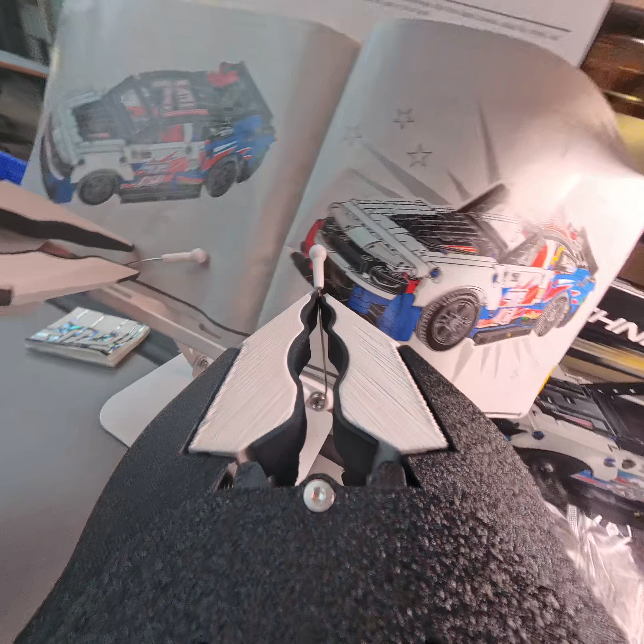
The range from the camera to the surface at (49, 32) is 3.910 meters.
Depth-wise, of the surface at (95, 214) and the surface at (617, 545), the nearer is the surface at (95, 214).
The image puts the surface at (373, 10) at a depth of 0.159 meters.
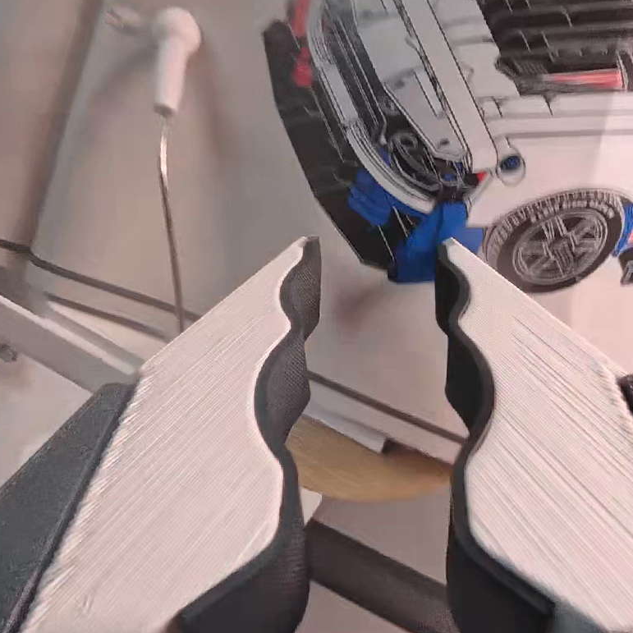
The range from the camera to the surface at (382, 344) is 0.158 meters.
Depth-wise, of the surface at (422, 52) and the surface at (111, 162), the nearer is the surface at (422, 52).
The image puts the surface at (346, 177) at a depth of 0.155 meters.
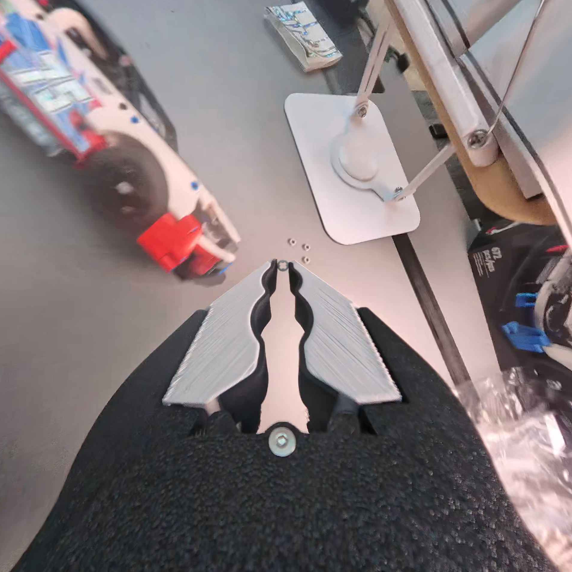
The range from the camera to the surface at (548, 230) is 0.292 meters.
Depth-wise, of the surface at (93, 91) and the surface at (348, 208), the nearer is the surface at (93, 91).
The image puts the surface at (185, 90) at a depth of 0.286 meters.
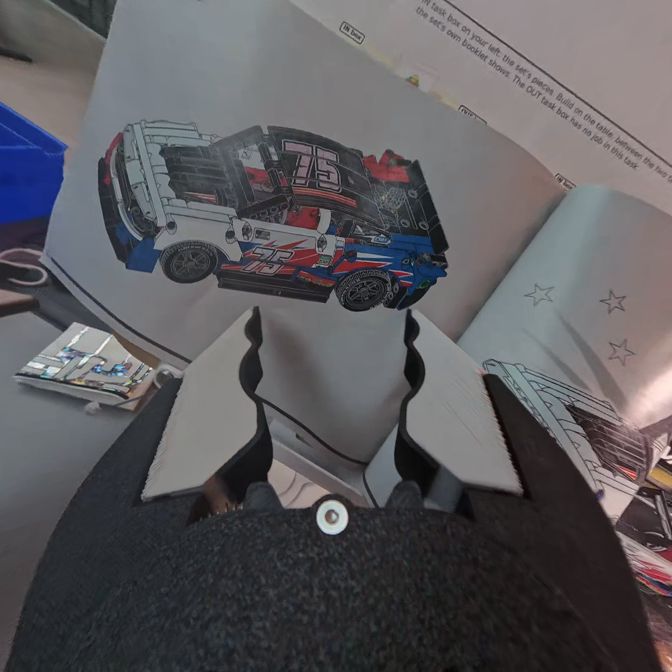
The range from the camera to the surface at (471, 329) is 0.148 meters.
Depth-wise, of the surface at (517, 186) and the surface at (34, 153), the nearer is the surface at (517, 186).
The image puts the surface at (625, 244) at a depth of 0.124 meters.
